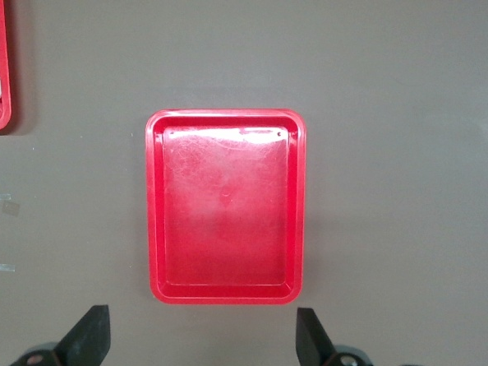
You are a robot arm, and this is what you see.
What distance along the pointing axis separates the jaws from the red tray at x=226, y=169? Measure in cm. About 40.2 centimeters
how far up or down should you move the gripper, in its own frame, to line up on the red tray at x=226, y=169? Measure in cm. Up: 6.5 centimeters
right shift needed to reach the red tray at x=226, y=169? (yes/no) Yes
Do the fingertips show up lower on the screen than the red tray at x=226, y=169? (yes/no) Yes
